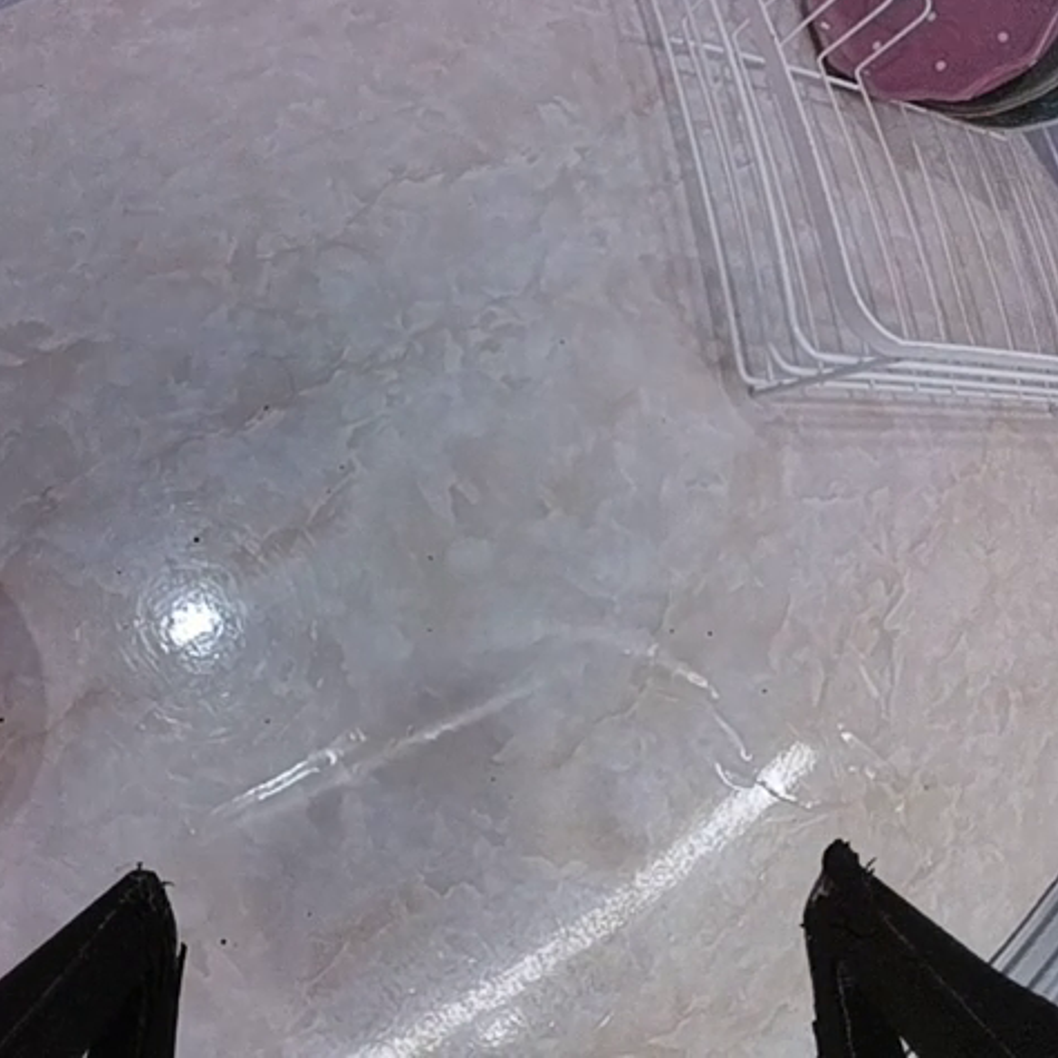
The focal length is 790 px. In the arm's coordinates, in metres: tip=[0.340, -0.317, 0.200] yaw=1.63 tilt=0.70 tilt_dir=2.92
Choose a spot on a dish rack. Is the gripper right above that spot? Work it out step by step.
Dish rack: at (907, 253)
Where the gripper would land: (371, 773)
Error right in the image ≈ 0.295 m
Error up in the image ≈ 0.255 m
Image right, in the arm's axes = (cos(yaw), sin(yaw)) = (cos(1.63), sin(1.63)) = (-0.059, 0.998)
Image up, in the arm's axes = (-sin(yaw), cos(yaw)) = (-0.998, -0.059)
Move = error right × image right + error up × image up = 0.295 × (-0.059, 0.998) + 0.255 × (-0.998, -0.059) = (-0.272, 0.279) m
New position = tip + move = (0.340, -0.317) + (-0.272, 0.279) = (0.068, -0.038) m
Length of the move = √((-0.272)² + 0.279²) = 0.390 m
Lined up (within 0.02 m)? 0.390 ≥ 0.02, so no
